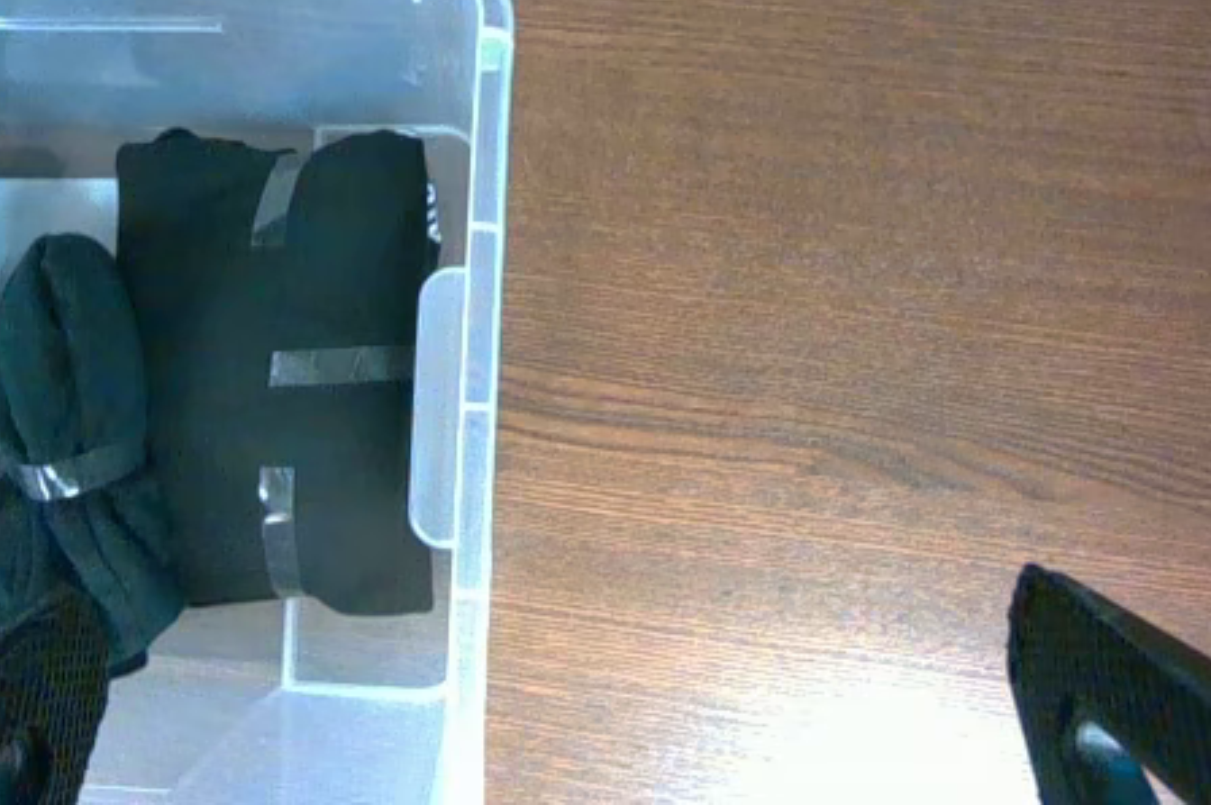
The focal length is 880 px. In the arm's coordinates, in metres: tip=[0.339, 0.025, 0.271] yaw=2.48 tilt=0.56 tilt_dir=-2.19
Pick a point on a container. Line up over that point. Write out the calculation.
Container: at (101, 39)
Spot straight below the gripper: (538, 483)
Error right in the image ≈ -0.157 m
Error up in the image ≈ 0.163 m
Image right, in the arm's axes = (cos(yaw), sin(yaw)) = (cos(2.48), sin(2.48)) = (-0.789, 0.614)
Image up, in the arm's axes = (-sin(yaw), cos(yaw)) = (-0.614, -0.789)
Move = error right * image right + error up * image up = -0.157 * (-0.789, 0.614) + 0.163 * (-0.614, -0.789) = (0.024, -0.225) m
Target = tip + move = (0.339, 0.025) + (0.024, -0.225) = (0.363, -0.200) m
Distance to move = sqrt(0.024^2 + (-0.225)^2) = 0.226 m
Lined up before the move (within 0.02 m)? 0.226 >= 0.02, so no
